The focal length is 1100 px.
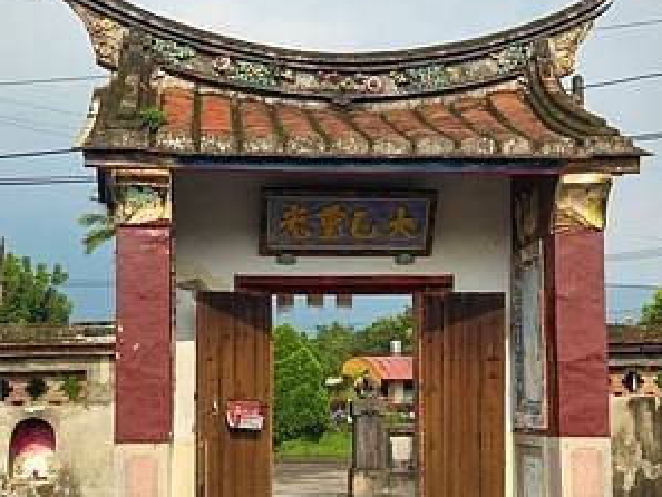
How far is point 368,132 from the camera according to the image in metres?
8.70

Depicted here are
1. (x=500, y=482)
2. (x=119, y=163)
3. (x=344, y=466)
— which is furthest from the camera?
(x=344, y=466)

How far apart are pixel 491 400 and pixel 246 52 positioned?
368 cm

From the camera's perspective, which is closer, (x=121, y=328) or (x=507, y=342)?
(x=121, y=328)

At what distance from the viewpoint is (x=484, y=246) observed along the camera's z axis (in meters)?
9.58

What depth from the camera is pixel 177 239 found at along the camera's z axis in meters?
9.20

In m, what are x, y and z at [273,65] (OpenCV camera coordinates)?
(-0.51, -1.60, 9.64)

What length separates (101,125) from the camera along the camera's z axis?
315 inches

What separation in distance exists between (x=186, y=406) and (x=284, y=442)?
30023mm

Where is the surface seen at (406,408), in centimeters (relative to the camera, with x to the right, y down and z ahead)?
(265, 560, 3810)

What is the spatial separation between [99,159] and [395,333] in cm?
5680

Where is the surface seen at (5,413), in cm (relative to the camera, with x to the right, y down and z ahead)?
(-258, 131, 868)

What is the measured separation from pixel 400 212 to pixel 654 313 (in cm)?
3422

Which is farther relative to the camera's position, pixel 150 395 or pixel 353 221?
pixel 353 221

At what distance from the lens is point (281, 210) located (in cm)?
916

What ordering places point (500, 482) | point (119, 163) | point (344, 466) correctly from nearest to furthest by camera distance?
1. point (119, 163)
2. point (500, 482)
3. point (344, 466)

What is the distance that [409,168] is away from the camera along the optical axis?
816 cm

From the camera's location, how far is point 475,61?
32.3ft

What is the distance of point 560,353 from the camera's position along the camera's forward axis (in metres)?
8.43

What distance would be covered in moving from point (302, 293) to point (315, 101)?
169 cm

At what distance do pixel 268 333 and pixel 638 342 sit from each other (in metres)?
3.16

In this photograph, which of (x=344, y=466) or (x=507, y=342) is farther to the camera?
(x=344, y=466)

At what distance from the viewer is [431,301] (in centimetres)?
939
